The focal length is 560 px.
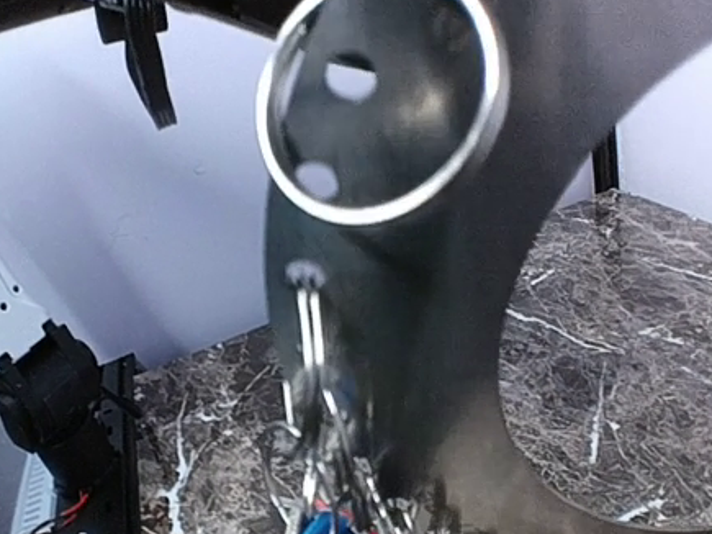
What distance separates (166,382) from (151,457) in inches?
4.71

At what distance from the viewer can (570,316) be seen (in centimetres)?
51.3

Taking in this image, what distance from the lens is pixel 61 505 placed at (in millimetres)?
405

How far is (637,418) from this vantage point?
0.377 m

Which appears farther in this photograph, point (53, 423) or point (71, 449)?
point (71, 449)

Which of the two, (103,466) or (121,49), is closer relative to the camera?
(103,466)

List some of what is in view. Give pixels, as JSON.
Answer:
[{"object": "silver split ring", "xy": [369, 217]}, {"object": "keyring", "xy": [500, 90]}]

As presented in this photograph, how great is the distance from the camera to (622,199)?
2.388 ft

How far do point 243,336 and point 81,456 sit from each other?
249 mm

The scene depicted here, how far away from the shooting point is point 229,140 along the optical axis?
60.5 cm

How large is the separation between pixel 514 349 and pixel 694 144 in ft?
1.335

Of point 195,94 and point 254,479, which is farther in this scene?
point 195,94

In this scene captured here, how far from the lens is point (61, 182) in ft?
1.789

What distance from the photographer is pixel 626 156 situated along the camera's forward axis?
77.0cm

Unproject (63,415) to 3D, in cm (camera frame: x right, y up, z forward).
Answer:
(-22.3, -11.0, 37.6)

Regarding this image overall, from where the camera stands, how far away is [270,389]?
1.697ft

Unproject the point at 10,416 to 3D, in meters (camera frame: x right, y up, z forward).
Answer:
(-0.257, -0.108, 0.352)

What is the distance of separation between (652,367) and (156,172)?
1.729ft
